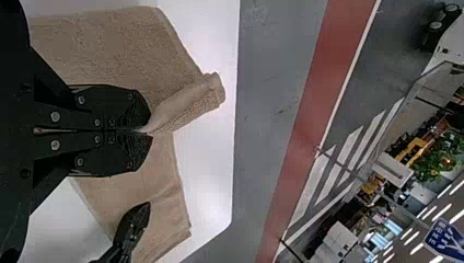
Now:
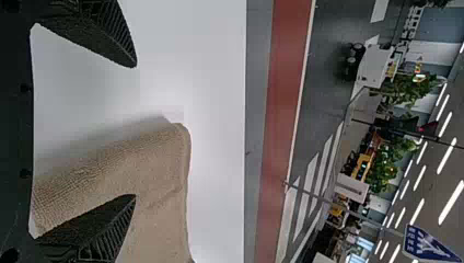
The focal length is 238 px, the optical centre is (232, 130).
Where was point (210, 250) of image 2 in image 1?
[194, 180]
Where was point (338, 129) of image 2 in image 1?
[395, 105]
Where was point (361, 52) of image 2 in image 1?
[453, 16]
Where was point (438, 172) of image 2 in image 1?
out of view
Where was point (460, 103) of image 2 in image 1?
out of view
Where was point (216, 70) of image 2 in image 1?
[201, 10]
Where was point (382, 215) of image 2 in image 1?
[422, 205]
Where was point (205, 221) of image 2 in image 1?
[188, 153]
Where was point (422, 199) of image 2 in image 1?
out of view
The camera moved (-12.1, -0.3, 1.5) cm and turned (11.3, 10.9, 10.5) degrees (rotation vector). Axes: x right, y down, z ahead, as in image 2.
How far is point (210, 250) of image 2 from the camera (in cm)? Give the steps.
Same point in image 1: (194, 180)
Lens distortion: small
With the camera's turn undone = (194, 180) rotated by (-11.3, -10.9, -10.5) degrees = (157, 247)
Parallax in x = 157 - 210 = -53 px
Pixels from centre = 157 - 232 = -75 px
Depth = (focal length * move right - pixels from centre * move ahead) / parallax = (238 * (-12.1) - (-75) * 1.5) / (-53) = (-2879.8 - (-112.5)) / (-53) = -2767.3 / (-53) = 52.2 cm
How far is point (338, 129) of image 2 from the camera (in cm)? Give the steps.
Same point in image 1: (395, 105)
Lens distortion: small
With the camera's turn undone = (395, 105) rotated by (-11.3, -10.9, -10.5) degrees = (332, 130)
Parallax in x = 332 - 338 = -6 px, too small to triangulate
Depth by eye: about 611.6 cm
